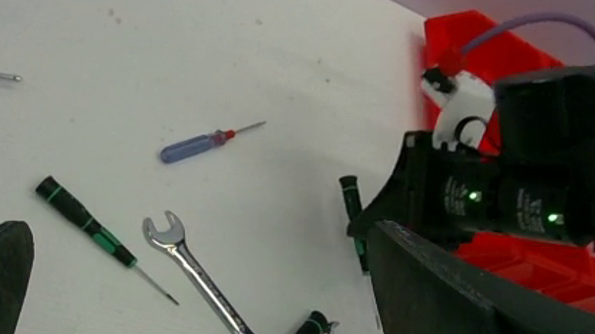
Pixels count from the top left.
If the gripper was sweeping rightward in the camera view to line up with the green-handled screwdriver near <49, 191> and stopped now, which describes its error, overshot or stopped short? overshot
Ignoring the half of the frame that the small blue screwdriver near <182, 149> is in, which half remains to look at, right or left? right
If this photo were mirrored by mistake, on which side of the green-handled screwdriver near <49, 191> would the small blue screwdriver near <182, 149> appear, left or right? left
